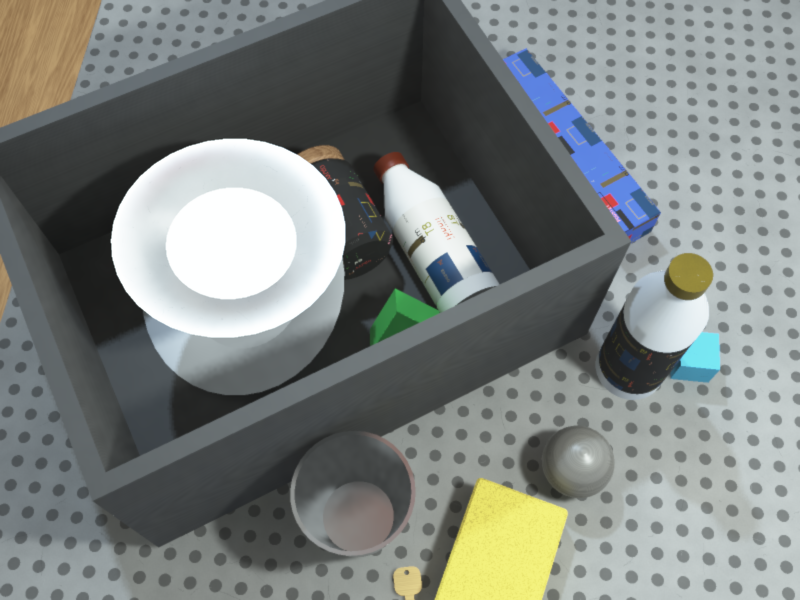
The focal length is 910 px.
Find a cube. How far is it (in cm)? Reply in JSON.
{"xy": [699, 360], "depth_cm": 75.2}
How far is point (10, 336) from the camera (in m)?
0.80
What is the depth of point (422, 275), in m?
0.78
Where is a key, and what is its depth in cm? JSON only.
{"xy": [407, 582], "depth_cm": 70.6}
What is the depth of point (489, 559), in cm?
68.6
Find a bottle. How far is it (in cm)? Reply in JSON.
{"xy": [655, 327], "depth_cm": 65.1}
